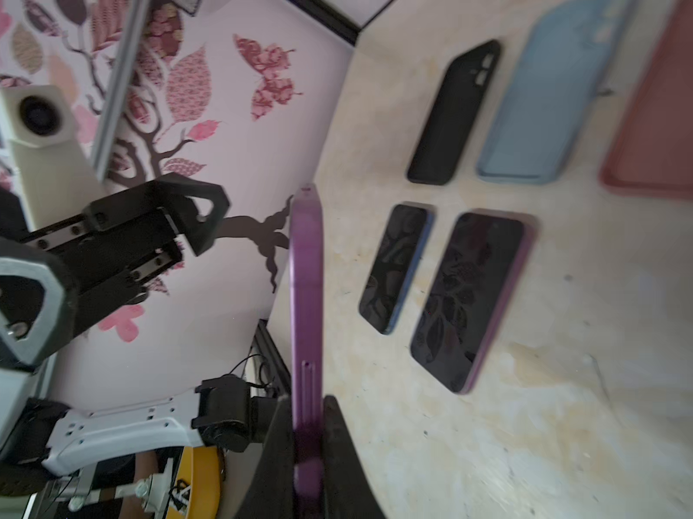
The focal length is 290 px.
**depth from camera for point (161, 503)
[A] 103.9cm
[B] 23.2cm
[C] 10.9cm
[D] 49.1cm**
[A]

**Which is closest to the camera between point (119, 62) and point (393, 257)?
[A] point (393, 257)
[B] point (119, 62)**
[A]

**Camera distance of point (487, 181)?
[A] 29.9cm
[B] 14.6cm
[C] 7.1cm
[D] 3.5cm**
[A]

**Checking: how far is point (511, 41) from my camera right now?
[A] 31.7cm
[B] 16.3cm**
[A]

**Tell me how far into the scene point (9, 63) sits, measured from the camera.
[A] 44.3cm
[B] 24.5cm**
[A]

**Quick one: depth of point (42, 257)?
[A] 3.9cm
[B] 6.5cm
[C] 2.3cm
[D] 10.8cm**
[D]

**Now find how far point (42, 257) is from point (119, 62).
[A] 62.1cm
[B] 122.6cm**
[A]

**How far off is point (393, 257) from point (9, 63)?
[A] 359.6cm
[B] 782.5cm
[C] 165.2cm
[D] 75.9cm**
[D]

